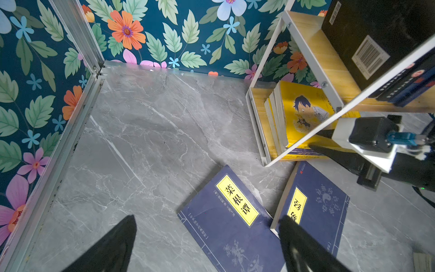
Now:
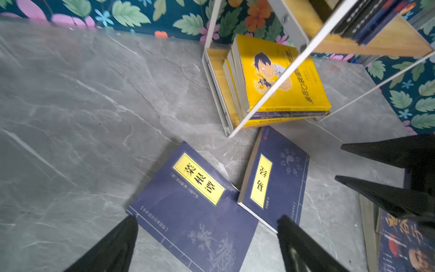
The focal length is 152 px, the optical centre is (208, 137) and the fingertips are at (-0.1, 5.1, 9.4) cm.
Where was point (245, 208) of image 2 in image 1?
[277, 236]
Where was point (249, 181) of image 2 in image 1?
[282, 211]
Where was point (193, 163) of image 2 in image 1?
[233, 185]
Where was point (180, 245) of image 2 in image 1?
[217, 254]
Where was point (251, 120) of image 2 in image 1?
[288, 154]
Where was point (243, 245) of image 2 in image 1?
[273, 271]
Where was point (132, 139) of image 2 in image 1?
[186, 157]
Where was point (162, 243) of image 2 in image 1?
[202, 249]
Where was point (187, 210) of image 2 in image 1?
[224, 225]
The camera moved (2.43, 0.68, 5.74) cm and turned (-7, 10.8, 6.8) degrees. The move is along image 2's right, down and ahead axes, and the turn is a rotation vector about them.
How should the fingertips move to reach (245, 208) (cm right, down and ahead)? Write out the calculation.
Same point in image 1: (277, 236)
Lens distortion: small
Corrected for the turn = (277, 236) rotated by (7, -10.8, -6.8) degrees = (250, 200)
Parallax in y = 200 - 208 = -8 px, too small to triangulate
Depth by eye ~ 24.8 cm
Right of the camera ~ 6.0 cm
Down from the camera ~ 10.8 cm
Offset = (right, down, depth) - fingertips = (6.0, 10.8, 24.8) - (-0.1, 5.1, 9.4) = (6.1, 5.7, 15.4) cm
Between the fingers? no
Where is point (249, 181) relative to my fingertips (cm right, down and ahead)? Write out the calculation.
Same point in image 1: (282, 211)
Lens distortion: small
Corrected for the turn = (282, 211) rotated by (7, -10.8, -6.8) degrees = (253, 178)
Parallax in x = 253 - 249 = 4 px, too small to triangulate
Depth by eye ~ 26.5 cm
Right of the camera ~ 7.0 cm
Down from the camera ~ 7.1 cm
Offset = (right, down, depth) - fingertips = (7.0, 7.1, 26.5) - (-0.1, 5.1, 9.4) = (7.1, 2.0, 17.1) cm
Between the fingers? no
